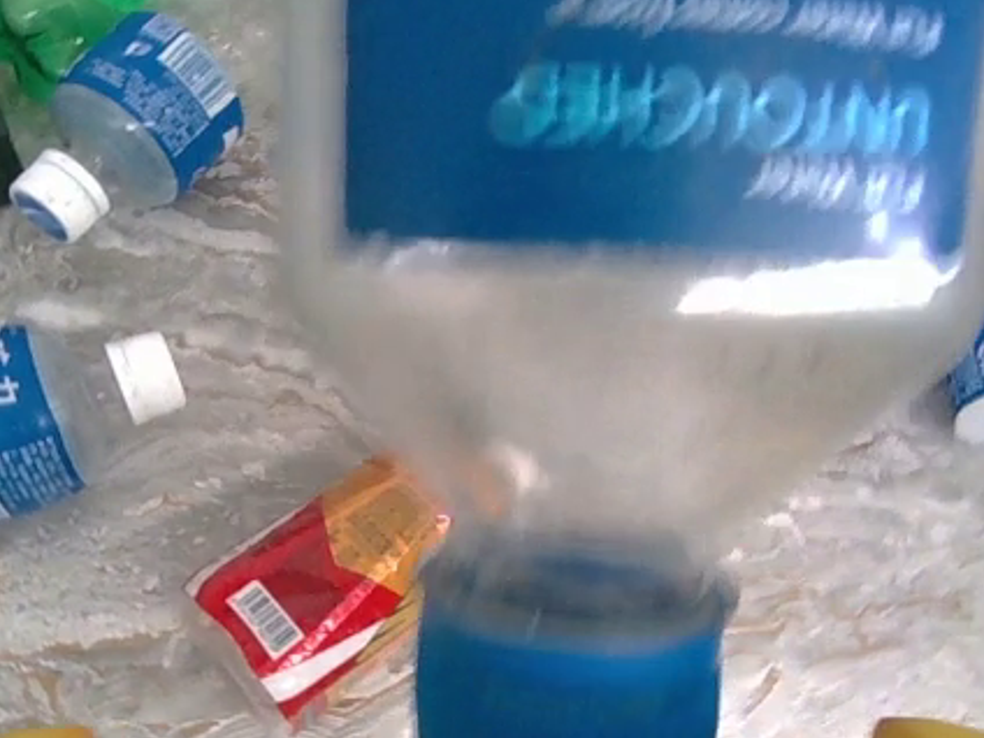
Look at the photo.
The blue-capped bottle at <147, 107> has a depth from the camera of 13.5 inches.
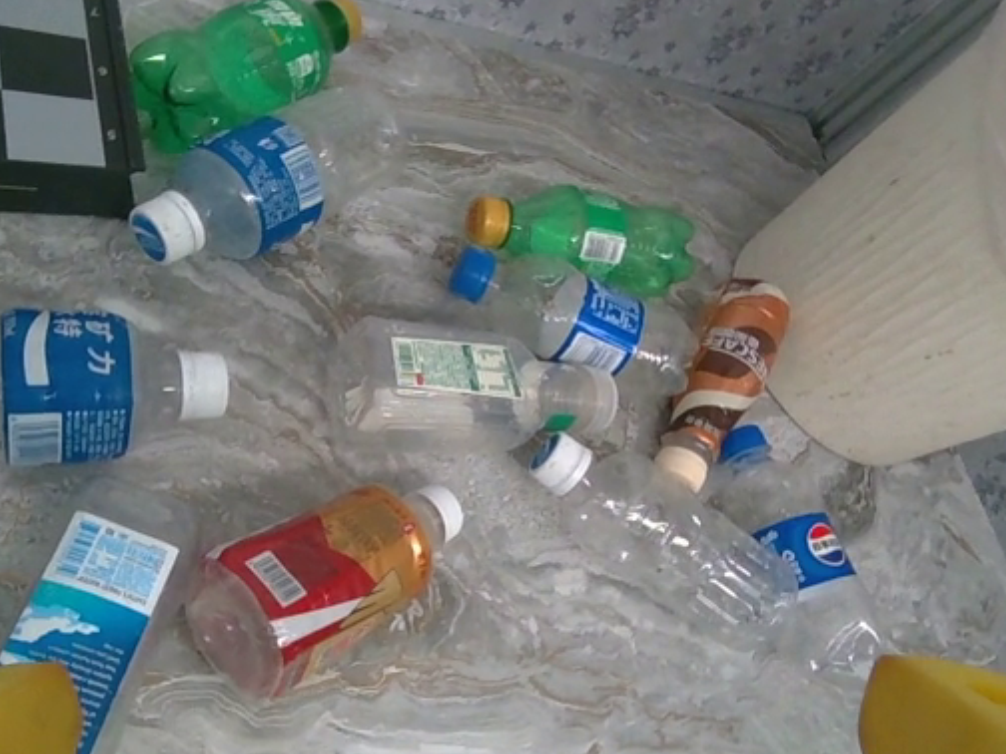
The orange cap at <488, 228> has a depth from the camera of 18.7 inches.
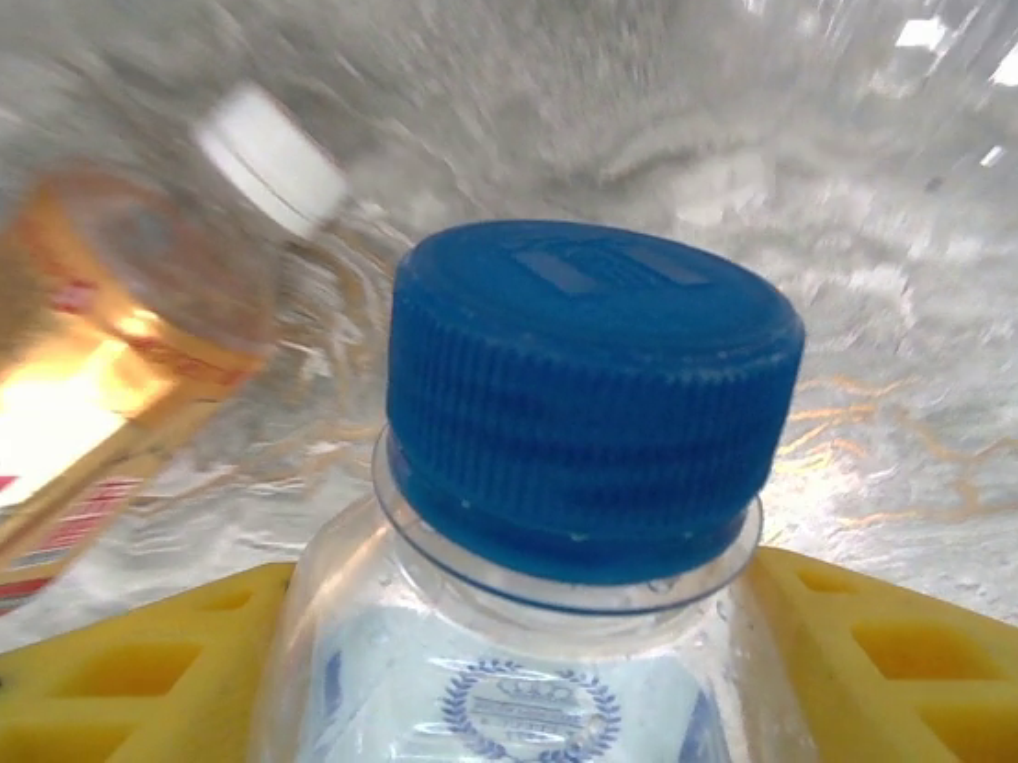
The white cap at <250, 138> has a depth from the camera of 5.5 inches.
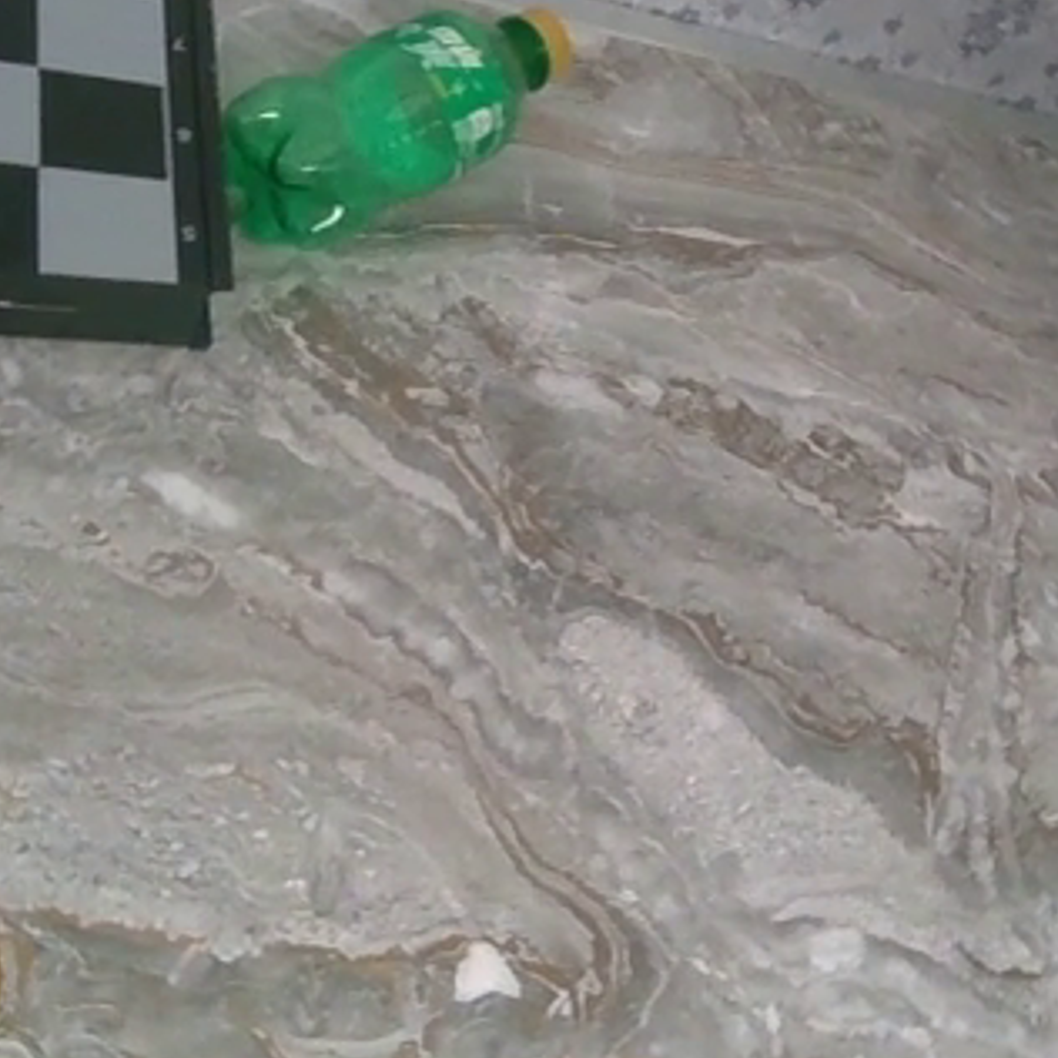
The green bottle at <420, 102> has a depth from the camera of 18.7 inches.
